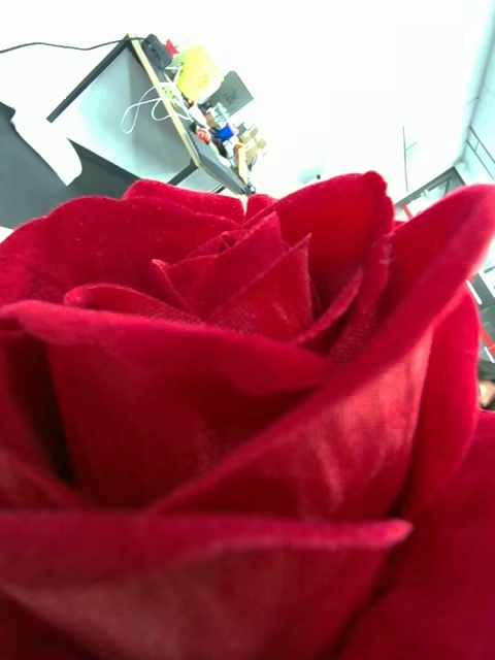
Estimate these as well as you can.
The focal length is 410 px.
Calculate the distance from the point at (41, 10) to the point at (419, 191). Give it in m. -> approx 4.48 m
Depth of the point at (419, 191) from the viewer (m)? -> 4.96 m from the camera.
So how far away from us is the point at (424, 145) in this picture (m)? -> About 4.09 m from the camera.
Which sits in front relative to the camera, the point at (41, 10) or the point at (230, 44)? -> The point at (41, 10) is closer to the camera.
